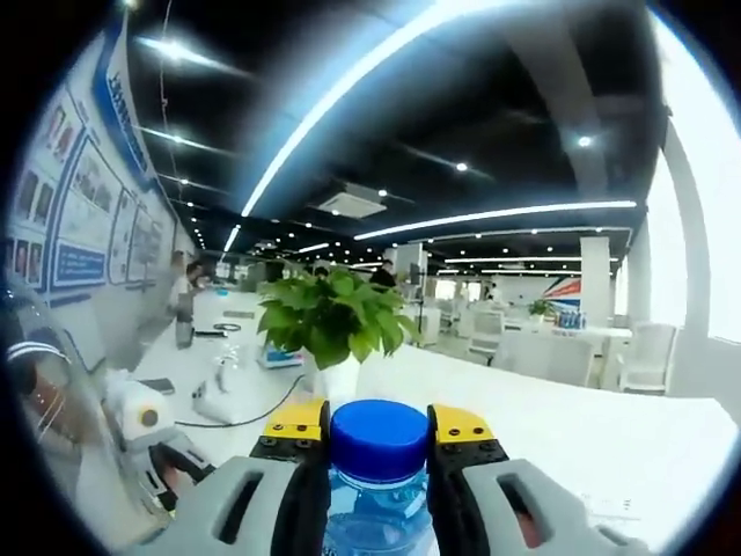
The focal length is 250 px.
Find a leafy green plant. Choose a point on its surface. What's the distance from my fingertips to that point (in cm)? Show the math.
Where the fingertips would meet: pixel (400, 385), depth ≈ 12.8 cm
Leafy green plant: pixel (336, 317), depth ≈ 49.6 cm
Forward = object depth − fingertip depth = 49.6 − 12.8 = 36.8 cm
Right of the fingertips ≈ -10.2 cm
Down from the fingertips ≈ 1.2 cm
Total distance = √(forward² + right² + down²) = √(36.8² + (-10.2)² + 1.2²) = 38.2 cm
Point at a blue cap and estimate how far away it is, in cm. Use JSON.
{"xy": [376, 434], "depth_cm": 7.7}
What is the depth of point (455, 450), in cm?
6.6
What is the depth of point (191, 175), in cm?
303.6
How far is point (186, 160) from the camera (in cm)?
261.1
